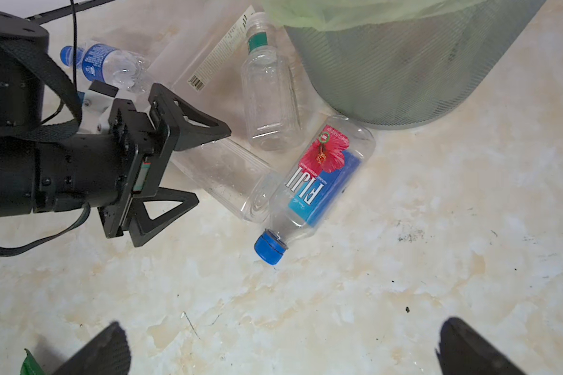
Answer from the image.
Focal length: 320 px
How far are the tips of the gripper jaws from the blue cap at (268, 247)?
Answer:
23.8cm
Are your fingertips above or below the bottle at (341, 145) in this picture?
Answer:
below
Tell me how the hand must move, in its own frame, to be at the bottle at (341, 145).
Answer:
right by 6.3cm, down by 5.0cm, forward by 22.9cm
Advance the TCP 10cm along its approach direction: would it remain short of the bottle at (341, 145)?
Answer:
yes
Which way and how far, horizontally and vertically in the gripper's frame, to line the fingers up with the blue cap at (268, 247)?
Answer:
left by 1.1cm, down by 14.0cm
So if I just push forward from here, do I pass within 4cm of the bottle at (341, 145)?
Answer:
no
